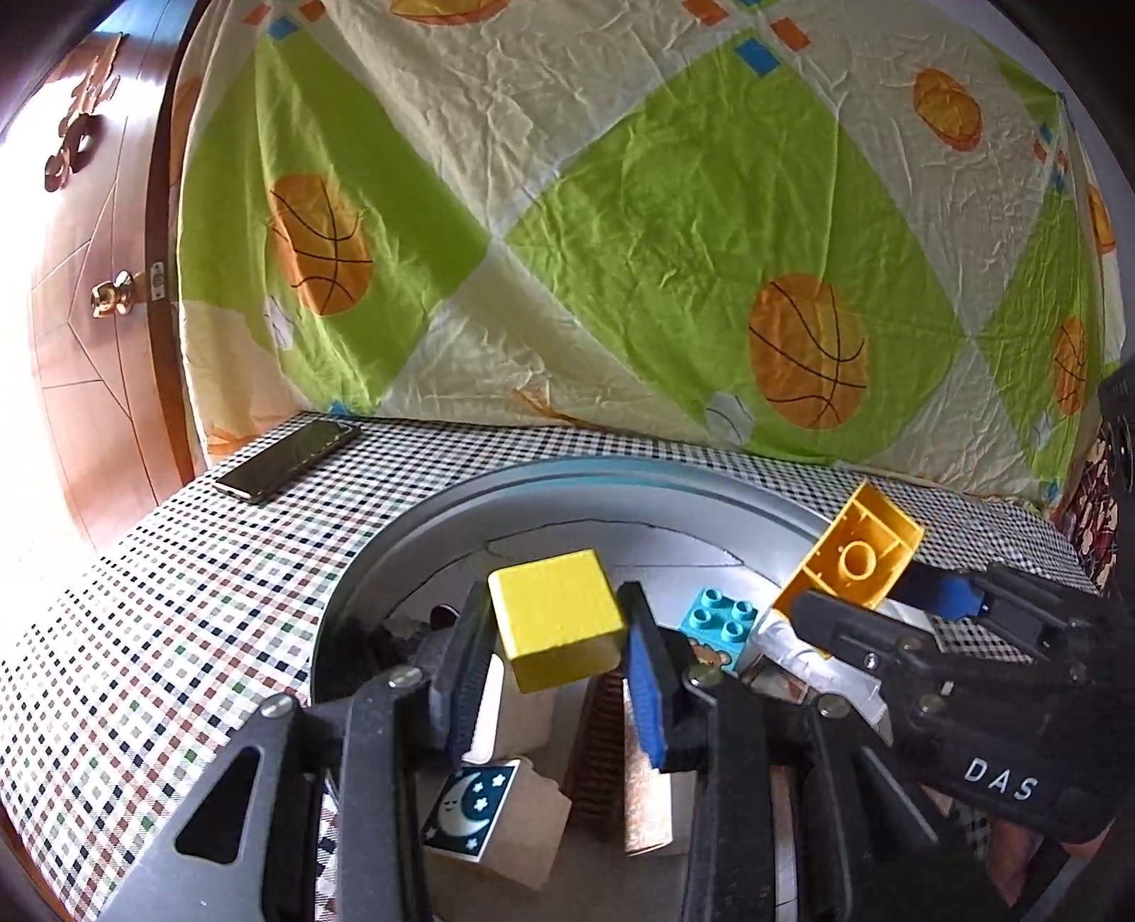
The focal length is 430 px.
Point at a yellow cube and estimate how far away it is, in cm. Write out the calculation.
Pixel: (556, 616)
Edges: (499, 635), (617, 606)
Size in the image = √((617 - 499)² + (635 - 606)²) = 122 px
True size ≈ 2.9 cm
Distance = focal length · true size / size in the image = 430 · 2.9 / 122 = 10.2 cm
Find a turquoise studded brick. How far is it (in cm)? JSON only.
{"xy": [720, 625], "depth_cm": 17.5}
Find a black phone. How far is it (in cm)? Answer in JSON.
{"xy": [291, 457], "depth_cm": 35.9}
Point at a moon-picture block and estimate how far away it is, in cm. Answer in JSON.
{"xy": [471, 808], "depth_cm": 9.6}
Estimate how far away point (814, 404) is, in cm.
39.1
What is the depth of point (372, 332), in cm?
39.9
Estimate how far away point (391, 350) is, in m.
0.408
